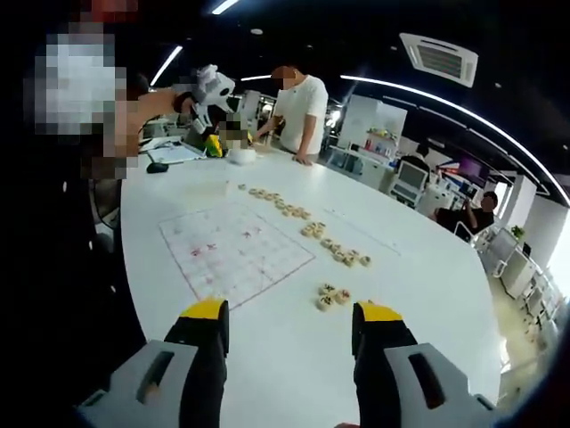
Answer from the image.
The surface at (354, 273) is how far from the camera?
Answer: Somewhere near 36.5 cm.
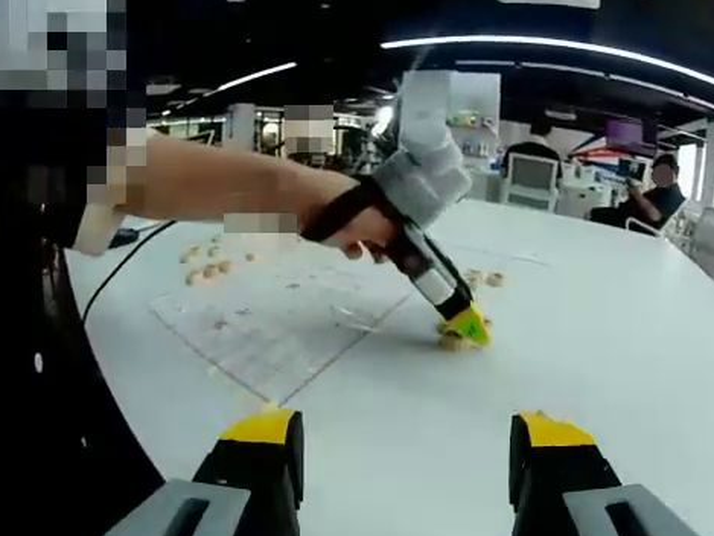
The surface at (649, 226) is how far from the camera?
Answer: Somewhere near 152.1 cm.
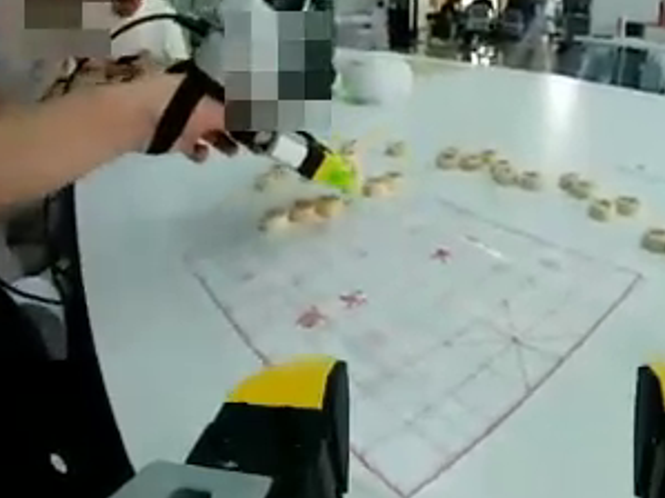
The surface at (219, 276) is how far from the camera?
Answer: Somewhere near 36.9 cm.
